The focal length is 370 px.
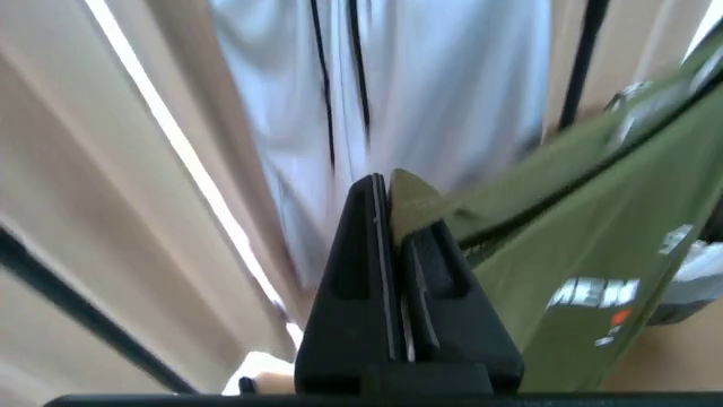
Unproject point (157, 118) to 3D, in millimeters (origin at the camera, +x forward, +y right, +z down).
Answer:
(467, -255, -106)

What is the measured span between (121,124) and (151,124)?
34mm

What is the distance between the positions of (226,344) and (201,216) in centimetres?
38.7

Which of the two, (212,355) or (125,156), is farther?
(212,355)

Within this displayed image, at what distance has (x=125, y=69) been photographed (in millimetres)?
419

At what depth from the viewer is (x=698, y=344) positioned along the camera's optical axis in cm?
87.4

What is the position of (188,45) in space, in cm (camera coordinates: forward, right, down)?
(45.3, -21.0, -19.2)

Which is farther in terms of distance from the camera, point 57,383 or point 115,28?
point 57,383

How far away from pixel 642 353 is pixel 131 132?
1.163 m

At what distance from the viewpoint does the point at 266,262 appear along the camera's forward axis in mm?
717

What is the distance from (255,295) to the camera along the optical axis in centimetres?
74.9

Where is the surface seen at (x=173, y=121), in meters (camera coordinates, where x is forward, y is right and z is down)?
(0.481, -0.242, -0.104)

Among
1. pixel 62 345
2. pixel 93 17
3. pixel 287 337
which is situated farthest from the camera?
pixel 287 337

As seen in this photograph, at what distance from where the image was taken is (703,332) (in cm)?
89.0

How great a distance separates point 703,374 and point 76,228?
4.222ft

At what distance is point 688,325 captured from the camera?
910 mm

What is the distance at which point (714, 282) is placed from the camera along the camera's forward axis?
0.705 meters

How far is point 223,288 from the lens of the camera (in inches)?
27.60

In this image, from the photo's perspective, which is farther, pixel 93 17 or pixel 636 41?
pixel 636 41

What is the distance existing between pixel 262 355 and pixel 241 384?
11.6 centimetres

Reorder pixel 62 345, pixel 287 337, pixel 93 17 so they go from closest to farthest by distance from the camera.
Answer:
pixel 93 17, pixel 62 345, pixel 287 337

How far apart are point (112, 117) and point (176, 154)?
0.086 m

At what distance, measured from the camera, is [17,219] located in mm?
480
